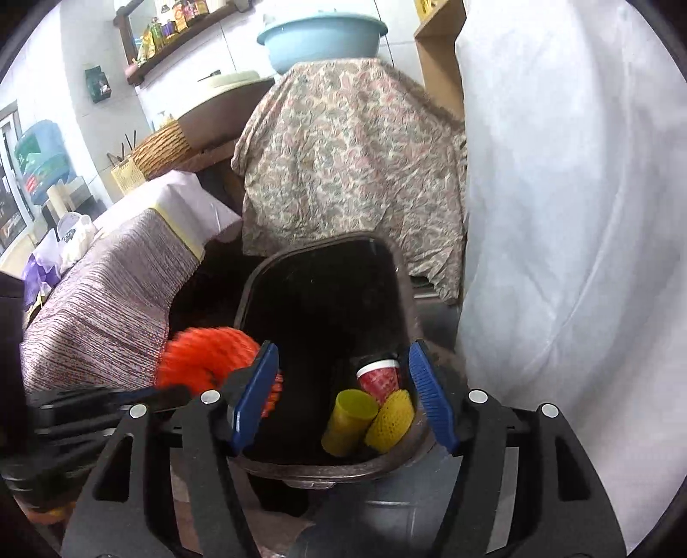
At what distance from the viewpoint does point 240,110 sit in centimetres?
50.5

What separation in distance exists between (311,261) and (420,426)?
278 mm

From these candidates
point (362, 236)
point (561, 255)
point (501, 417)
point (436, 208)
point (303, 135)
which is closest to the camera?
point (501, 417)

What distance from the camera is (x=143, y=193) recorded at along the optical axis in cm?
37.8

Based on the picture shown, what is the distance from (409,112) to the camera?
0.468m

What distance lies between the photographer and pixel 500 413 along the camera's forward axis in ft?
0.206

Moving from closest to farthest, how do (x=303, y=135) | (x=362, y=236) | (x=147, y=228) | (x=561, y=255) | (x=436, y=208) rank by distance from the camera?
(x=561, y=255), (x=147, y=228), (x=362, y=236), (x=303, y=135), (x=436, y=208)

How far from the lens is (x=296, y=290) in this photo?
41.3cm

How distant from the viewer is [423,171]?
54.4 centimetres

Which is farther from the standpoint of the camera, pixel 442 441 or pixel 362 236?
pixel 362 236

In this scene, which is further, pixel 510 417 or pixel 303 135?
pixel 303 135

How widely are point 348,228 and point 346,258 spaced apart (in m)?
0.281

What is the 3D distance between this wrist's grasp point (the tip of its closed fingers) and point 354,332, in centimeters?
35.5

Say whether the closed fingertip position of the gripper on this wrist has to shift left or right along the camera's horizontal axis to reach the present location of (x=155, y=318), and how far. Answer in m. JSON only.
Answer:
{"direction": "left", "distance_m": 0.173}

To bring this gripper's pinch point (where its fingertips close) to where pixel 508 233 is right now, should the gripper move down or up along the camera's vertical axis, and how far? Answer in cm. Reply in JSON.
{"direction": "up", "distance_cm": 7.9}

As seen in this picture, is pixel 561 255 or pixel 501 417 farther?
pixel 561 255

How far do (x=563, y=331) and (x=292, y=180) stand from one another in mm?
590

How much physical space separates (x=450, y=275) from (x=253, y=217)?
0.569 metres

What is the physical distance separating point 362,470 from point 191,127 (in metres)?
0.741

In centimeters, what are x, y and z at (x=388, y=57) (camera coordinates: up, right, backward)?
(78.8, 15.9, -69.5)

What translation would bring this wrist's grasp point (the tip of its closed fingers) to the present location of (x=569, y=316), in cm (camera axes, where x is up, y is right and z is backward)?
(0.7, 16.8, -1.4)

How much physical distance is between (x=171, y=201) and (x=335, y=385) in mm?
438

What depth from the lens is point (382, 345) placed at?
488 mm

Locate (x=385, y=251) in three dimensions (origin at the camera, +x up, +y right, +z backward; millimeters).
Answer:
(33, 53, -330)

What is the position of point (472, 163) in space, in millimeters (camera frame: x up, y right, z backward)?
(145, 164, -286)

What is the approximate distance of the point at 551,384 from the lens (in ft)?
0.496

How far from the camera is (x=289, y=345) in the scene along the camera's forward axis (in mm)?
406
